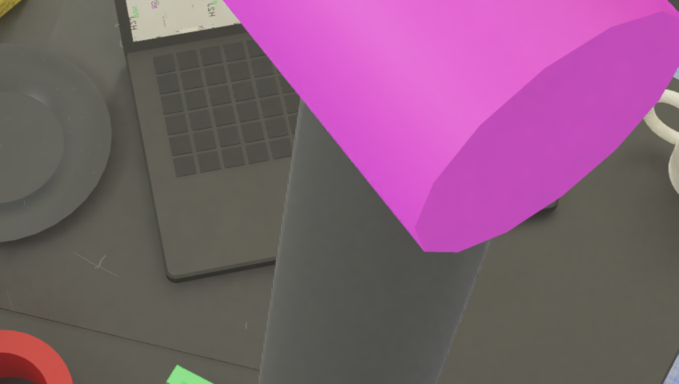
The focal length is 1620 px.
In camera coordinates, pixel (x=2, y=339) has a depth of 3.8ft.
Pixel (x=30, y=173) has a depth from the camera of 4.1ft.
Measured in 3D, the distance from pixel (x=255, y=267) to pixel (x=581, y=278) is 0.8ft.
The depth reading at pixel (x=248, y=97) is 4.2ft.
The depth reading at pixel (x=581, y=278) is 4.0ft.
